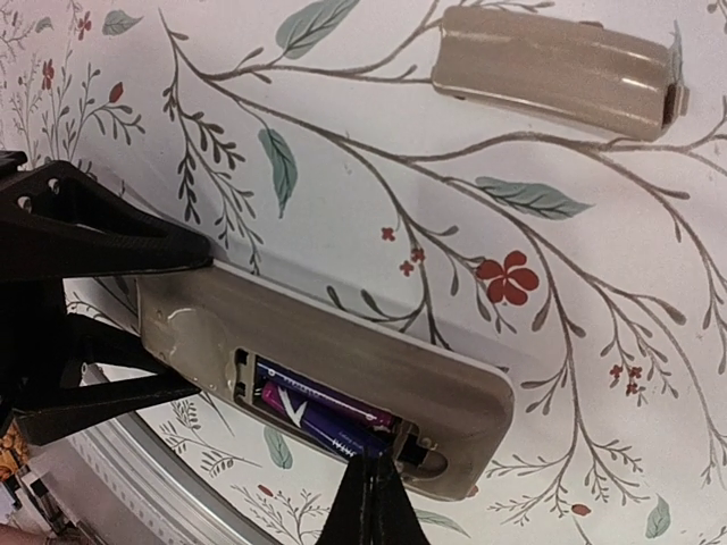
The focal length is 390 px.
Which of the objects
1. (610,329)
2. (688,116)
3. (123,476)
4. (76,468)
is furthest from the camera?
(76,468)

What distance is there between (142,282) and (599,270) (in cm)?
14.0

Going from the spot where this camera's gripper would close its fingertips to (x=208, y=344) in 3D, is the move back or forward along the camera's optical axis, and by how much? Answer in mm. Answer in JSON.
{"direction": "forward", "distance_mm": 18}

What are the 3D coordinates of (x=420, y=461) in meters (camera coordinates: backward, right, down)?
(-0.096, 0.015, 0.052)

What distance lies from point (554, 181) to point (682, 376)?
69 millimetres

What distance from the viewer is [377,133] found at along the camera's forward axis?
97 millimetres

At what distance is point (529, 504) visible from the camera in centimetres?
11.2

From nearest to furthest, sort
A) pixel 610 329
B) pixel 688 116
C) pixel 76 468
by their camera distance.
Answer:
pixel 688 116 < pixel 610 329 < pixel 76 468

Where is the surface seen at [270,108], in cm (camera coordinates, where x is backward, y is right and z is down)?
(-10.6, -2.8, -4.8)

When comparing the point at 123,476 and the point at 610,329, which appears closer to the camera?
the point at 610,329

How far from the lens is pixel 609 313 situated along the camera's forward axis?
88 millimetres

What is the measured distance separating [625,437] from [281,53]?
156 millimetres

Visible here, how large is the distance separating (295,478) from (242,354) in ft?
0.250

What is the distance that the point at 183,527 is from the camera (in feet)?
0.702

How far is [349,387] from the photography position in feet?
0.318

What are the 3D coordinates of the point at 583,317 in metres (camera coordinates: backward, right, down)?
(-0.091, 0.057, 0.012)

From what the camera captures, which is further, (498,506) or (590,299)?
(498,506)

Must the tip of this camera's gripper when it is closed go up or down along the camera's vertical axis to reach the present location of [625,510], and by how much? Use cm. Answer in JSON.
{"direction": "down", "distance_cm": 3.4}

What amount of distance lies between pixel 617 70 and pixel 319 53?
0.077 meters

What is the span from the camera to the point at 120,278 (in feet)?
0.509

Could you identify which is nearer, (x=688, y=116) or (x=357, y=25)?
(x=688, y=116)

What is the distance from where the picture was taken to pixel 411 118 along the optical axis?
3.67 inches

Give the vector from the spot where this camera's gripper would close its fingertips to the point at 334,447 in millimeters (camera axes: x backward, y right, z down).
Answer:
(-7, -10, -3)

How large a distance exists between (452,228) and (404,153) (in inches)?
0.90

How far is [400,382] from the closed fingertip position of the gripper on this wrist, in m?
0.026

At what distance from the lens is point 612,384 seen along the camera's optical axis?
92mm

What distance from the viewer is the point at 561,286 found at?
3.58 inches
